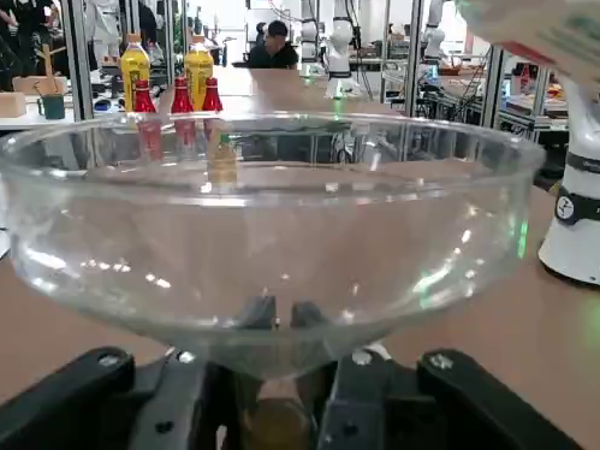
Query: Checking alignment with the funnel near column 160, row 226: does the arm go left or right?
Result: left
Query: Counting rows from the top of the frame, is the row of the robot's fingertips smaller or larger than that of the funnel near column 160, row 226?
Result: larger
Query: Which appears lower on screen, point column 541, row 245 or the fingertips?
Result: the fingertips
